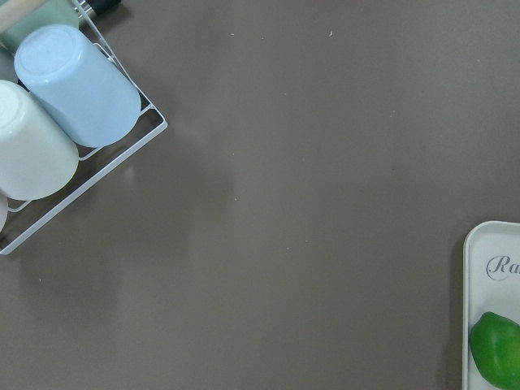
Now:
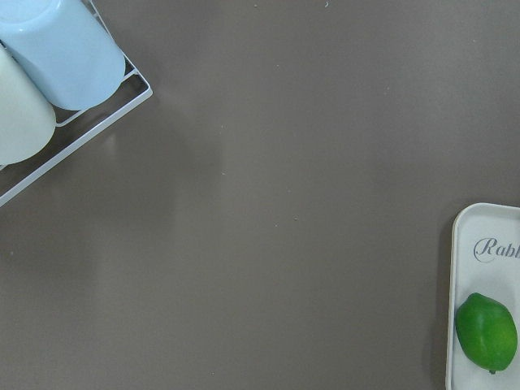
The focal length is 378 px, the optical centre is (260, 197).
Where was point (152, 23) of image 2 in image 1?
[166, 59]
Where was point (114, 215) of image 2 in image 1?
[133, 242]
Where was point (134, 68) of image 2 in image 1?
[150, 103]
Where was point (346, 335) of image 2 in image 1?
[360, 356]
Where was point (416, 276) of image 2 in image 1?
[428, 296]
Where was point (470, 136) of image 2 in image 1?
[478, 154]
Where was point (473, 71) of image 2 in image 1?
[478, 90]
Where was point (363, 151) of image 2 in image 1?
[371, 173]
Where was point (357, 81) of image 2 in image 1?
[363, 105]
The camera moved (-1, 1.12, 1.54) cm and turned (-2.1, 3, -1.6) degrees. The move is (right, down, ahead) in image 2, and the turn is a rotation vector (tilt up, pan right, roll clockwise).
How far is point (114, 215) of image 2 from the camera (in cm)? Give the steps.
Match in image 1: (133, 242)
Lens distortion: small
Corrected for the turn = (133, 242) rotated by (2.1, -3, 1.6) degrees = (110, 225)
Shift in y = 225 − 215 = 10 px
Pixels from centre = 225 − 197 = 28 px
Depth = (focal length × move down − pixels from centre × move ahead) ÷ shift = (378 × 1.12 − 28 × 1.54) ÷ 10 = (423.36 − 43.12) ÷ 10 = 380.24 ÷ 10 = 38.0 cm
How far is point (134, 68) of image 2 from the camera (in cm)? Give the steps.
Match in image 1: (150, 103)
Lens distortion: small
Corrected for the turn = (150, 103) rotated by (2.1, -3, 1.6) degrees = (130, 83)
Shift in y = 83 − 68 = 15 px
Pixels from centre = 83 − 197 = -114 px
Depth = (focal length × move down − pixels from centre × move ahead) ÷ shift = (378 × 1.12 − (-114) × 1.54) ÷ 15 = (423.36 − (-175.56)) ÷ 15 = 598.92 ÷ 15 = 39.9 cm
